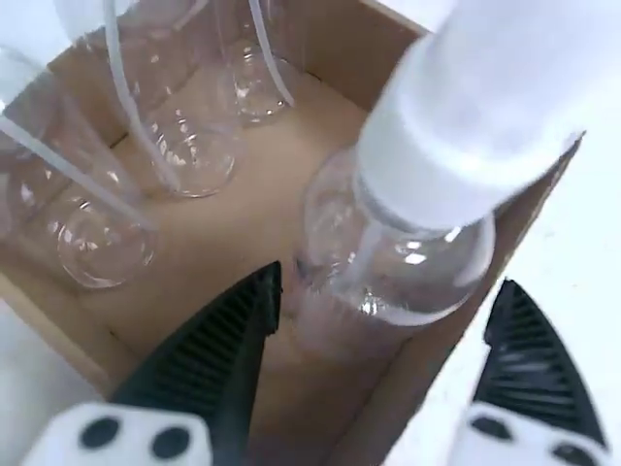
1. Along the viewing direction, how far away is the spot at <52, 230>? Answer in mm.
roughly 177 mm
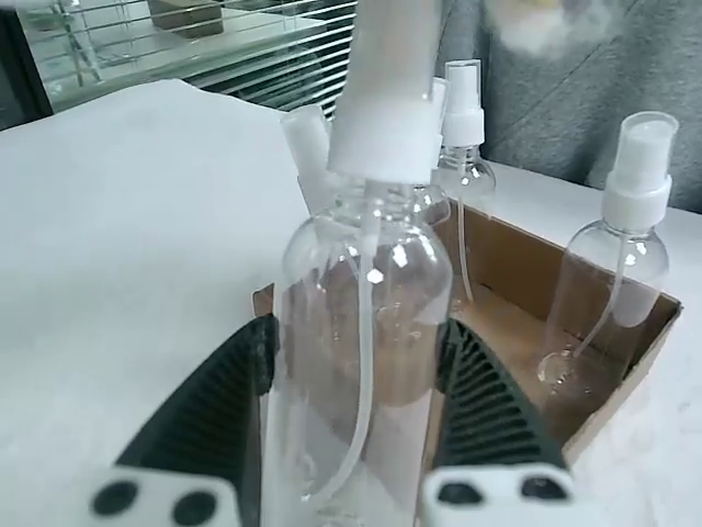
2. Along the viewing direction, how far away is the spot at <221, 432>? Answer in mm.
roughly 89 mm
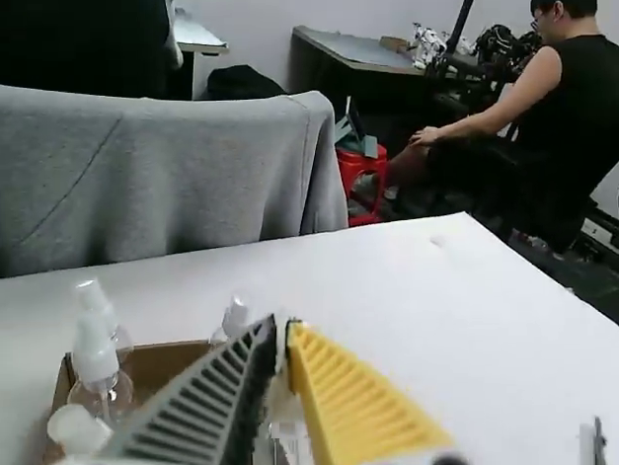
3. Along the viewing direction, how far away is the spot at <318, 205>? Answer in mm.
roughly 616 mm
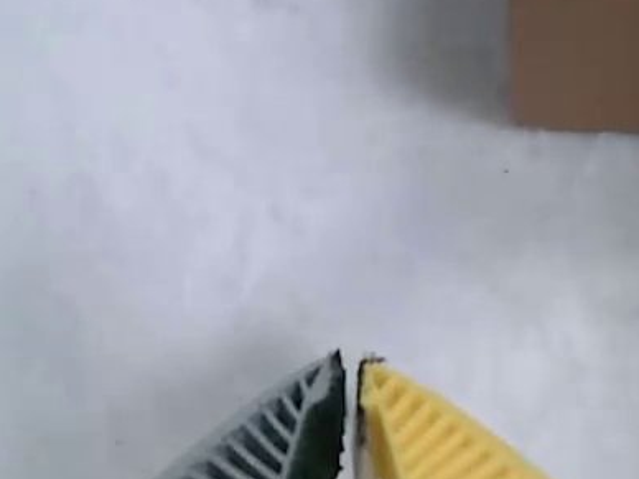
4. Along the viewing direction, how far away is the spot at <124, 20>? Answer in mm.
roughly 220 mm
